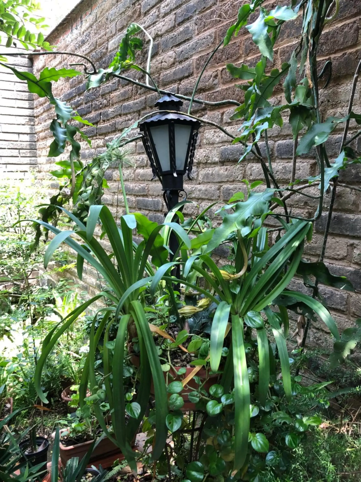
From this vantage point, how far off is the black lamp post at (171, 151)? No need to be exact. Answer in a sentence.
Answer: The distance from the camera to the black lamp post at (171, 151) is 6 feet.
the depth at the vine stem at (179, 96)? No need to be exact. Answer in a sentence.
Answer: From the lens, the vine stem at (179, 96) is about 7 feet away.
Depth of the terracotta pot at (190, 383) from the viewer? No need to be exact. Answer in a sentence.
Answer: The terracotta pot at (190, 383) has a depth from the camera of 5 feet.
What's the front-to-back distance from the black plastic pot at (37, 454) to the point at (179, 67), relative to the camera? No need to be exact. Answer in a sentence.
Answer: The point at (179, 67) is farther from the camera than the black plastic pot at (37, 454) by 2 feet.
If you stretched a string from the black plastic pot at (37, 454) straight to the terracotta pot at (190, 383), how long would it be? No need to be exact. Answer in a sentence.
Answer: The segment joining the black plastic pot at (37, 454) and the terracotta pot at (190, 383) has a length of 3 feet.
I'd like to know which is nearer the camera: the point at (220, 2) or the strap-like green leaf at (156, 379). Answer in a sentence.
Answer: Of the two, the point at (220, 2) and the strap-like green leaf at (156, 379), the one nearest the camera is the strap-like green leaf at (156, 379).
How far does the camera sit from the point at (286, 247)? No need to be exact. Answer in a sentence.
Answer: Looking through the camera, the point at (286, 247) is about 5 feet away.
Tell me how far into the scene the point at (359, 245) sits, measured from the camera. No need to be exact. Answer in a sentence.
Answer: Along the camera's viewing axis, the point at (359, 245) is 6 feet out.
